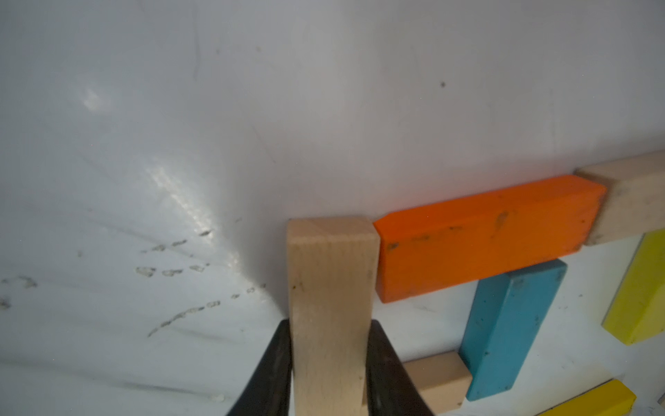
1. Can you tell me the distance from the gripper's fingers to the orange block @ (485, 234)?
About 0.069 meters.
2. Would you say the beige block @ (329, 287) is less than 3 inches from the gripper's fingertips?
Yep.
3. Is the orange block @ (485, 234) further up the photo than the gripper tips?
Yep.
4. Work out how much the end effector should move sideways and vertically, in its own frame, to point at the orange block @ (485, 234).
Right 0.054 meters and up 0.042 meters.
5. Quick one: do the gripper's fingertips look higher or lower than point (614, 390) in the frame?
Higher.
